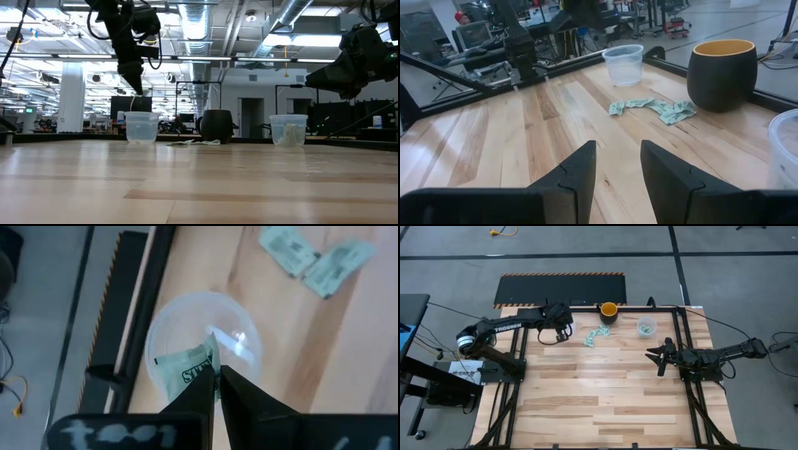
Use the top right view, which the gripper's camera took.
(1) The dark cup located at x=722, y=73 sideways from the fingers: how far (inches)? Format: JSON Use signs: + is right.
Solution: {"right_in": 6.9}
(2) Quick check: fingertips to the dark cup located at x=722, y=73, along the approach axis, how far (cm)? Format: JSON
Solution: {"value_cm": 21.0}
